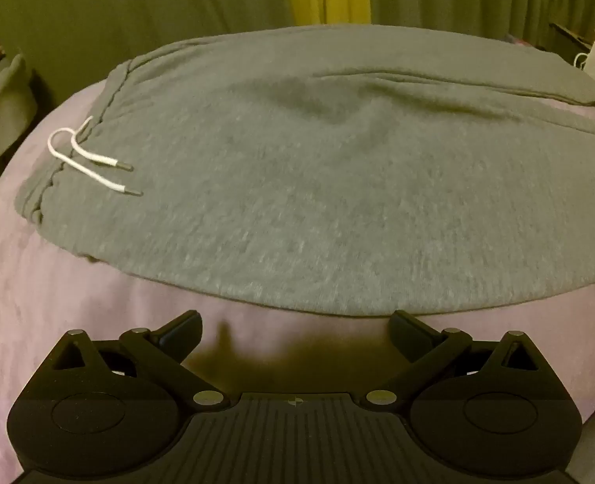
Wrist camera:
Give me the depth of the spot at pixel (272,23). 929 millimeters
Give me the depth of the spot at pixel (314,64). 278 millimeters
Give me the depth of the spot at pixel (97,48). 853 millimeters
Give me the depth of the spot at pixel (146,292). 172 millimeters
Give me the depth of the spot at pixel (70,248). 185 millimeters
